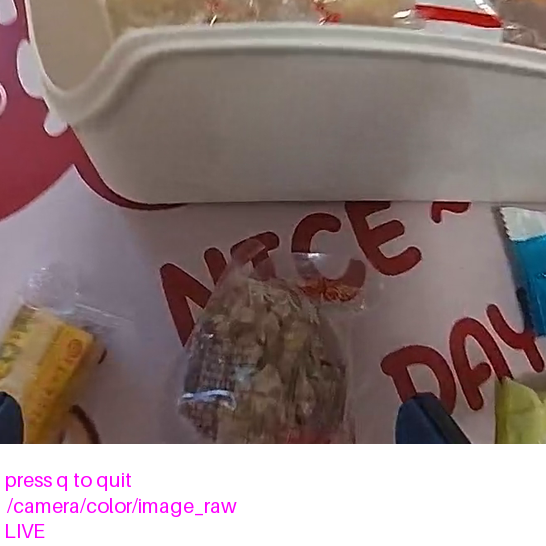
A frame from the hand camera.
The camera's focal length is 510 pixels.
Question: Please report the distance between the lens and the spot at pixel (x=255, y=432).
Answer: 12.5 centimetres.

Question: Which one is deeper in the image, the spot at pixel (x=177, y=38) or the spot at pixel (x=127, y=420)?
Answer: The spot at pixel (x=127, y=420).

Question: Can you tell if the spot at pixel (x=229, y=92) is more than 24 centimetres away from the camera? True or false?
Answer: False.

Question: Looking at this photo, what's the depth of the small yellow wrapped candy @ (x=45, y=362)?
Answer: 13.3 centimetres.

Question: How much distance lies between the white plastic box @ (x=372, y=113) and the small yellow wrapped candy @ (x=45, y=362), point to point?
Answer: 11.6 centimetres.

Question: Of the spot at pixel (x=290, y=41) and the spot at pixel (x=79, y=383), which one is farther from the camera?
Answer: The spot at pixel (x=79, y=383).

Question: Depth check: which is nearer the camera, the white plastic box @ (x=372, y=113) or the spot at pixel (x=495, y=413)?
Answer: The white plastic box @ (x=372, y=113).

